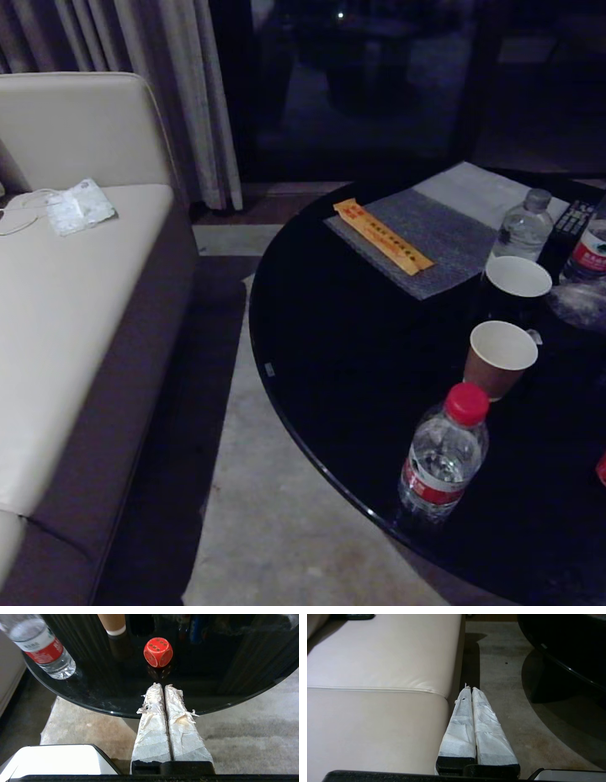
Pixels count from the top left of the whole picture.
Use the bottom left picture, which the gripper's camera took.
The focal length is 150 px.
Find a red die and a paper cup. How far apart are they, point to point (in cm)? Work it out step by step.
Red die: pixel (158, 652), depth ≈ 31.5 cm
Paper cup: pixel (113, 624), depth ≈ 39.8 cm
Offset across the image ≈ 15.4 cm
Depth offset = 39.8 - 31.5 = 8.3 cm
Straight-line distance = sqrt(offset across the image^2 + depth offset^2) = sqrt(15.4^2 + 8.3^2) = 17.5 cm
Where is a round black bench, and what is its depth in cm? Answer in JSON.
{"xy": [233, 684], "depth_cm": 31.8}
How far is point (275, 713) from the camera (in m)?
0.716
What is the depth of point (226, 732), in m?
0.693
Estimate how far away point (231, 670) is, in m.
0.335
